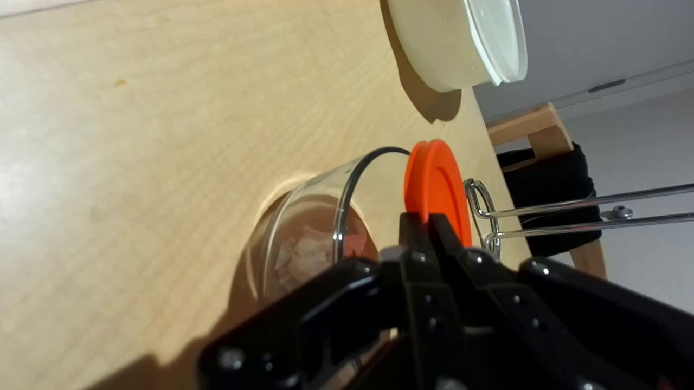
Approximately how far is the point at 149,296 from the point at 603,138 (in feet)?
6.954

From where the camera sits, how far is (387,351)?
90 millimetres

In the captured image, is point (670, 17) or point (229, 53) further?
point (670, 17)

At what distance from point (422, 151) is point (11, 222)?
0.535 ft

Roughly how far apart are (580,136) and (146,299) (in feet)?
7.021

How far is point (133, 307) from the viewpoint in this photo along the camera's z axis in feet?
0.570

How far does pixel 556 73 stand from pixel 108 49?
208.3cm

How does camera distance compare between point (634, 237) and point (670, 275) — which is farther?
point (634, 237)

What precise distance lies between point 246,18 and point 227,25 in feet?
0.066

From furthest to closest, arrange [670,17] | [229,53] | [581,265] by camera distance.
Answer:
[670,17]
[581,265]
[229,53]

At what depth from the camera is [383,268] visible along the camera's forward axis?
12.9cm

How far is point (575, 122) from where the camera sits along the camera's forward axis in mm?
2014

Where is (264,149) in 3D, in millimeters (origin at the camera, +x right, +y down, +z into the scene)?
(-54, -29, 251)

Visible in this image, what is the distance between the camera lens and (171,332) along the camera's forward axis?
0.608 feet

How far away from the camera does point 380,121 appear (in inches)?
14.90

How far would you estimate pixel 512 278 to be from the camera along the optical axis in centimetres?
11.7

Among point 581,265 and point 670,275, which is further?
point 670,275

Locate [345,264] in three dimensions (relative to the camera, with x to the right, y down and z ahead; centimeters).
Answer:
(-0.2, 2.1, 12.0)

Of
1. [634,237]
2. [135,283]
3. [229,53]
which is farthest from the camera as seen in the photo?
[634,237]

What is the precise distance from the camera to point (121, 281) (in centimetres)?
17.2

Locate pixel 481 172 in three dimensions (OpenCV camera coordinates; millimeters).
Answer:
(200, -36, 607)

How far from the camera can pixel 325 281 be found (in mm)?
112

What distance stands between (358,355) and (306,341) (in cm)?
3.0
